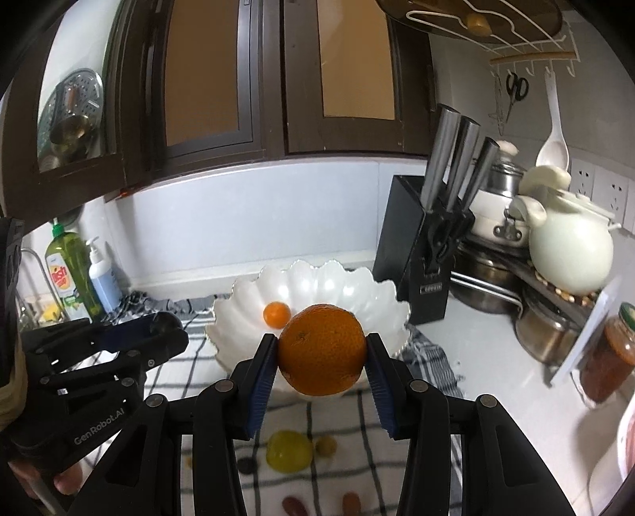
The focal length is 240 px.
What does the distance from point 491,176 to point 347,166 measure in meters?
0.271

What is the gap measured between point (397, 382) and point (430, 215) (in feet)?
0.848

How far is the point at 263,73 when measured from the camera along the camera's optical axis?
0.366m

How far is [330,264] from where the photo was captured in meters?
0.450

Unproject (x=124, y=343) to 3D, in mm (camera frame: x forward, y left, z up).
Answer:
(124, 136, -49)

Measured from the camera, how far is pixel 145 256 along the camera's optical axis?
17.12 inches

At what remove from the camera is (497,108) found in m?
0.328

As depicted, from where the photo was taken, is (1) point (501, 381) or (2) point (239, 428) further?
(1) point (501, 381)

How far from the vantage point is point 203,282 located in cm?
47.1

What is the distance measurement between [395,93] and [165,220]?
578mm

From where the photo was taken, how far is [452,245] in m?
0.311

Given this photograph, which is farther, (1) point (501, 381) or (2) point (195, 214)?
(2) point (195, 214)

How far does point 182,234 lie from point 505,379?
2.037ft

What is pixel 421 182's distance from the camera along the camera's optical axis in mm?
331

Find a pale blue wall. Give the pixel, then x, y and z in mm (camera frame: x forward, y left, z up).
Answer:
(254,218), at (449, 129, 104)

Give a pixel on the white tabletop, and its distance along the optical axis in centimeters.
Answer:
(488, 357), 30.1 centimeters

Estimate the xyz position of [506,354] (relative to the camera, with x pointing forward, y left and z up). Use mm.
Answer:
(296, -300, -131)

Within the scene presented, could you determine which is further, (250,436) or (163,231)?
(163,231)

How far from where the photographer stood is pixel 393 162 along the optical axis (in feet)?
1.455
